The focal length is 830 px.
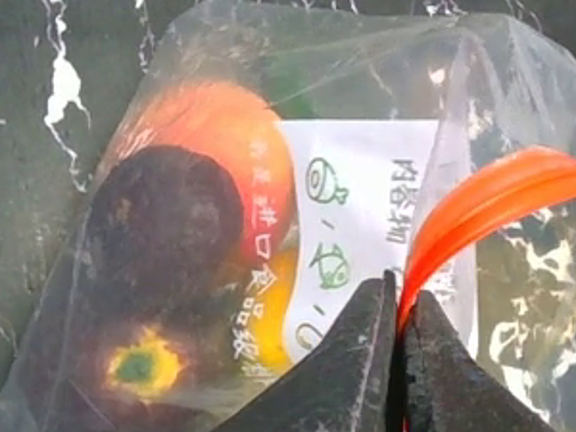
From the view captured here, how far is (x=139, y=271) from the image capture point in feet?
1.14

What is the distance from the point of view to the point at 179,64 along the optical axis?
371mm

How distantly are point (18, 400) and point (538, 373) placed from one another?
23.4 centimetres

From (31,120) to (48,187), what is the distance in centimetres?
2.8

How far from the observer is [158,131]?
36.1 cm

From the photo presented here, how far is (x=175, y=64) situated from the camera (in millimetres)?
370

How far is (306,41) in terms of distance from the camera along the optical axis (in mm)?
388

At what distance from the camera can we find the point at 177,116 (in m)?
0.36

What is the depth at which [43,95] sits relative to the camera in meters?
0.35

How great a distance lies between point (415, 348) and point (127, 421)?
256 millimetres

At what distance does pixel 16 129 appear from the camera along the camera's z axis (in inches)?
13.76

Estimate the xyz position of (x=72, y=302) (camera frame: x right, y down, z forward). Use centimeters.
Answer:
(-8.4, 3.4, 34.6)

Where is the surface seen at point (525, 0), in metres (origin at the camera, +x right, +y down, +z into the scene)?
(0.127, -0.115, 0.428)

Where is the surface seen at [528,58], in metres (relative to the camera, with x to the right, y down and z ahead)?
(0.126, -0.082, 0.419)

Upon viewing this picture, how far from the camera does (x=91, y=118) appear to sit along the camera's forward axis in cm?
35.8

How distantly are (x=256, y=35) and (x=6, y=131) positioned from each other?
11.3 centimetres
